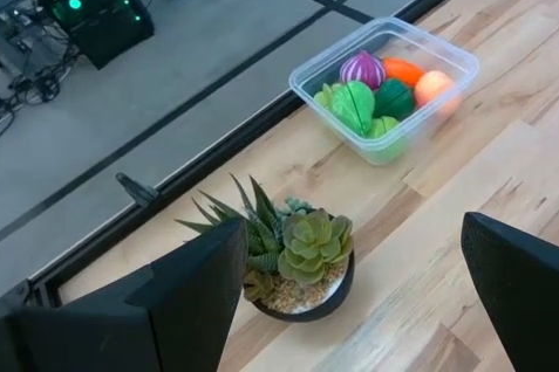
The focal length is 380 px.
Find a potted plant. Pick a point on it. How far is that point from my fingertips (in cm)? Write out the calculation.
Where the fingertips would meet: at (353, 231), depth: about 11.0 cm
Potted plant: at (299, 247), depth: about 31.5 cm
Ahead = object depth - fingertip depth = 31.5 - 11.0 = 20.5 cm
Right of the fingertips: about -2.5 cm
Down from the fingertips: about 4.9 cm
Total distance = sqrt(ahead^2 + right^2 + down^2) = sqrt(20.5^2 + (-2.5)^2 + 4.9^2) = 21.2 cm
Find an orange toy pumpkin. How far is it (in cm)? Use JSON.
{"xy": [401, 69], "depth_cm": 47.2}
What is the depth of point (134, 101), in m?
2.186
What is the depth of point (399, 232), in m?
0.387
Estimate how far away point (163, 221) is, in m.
0.469
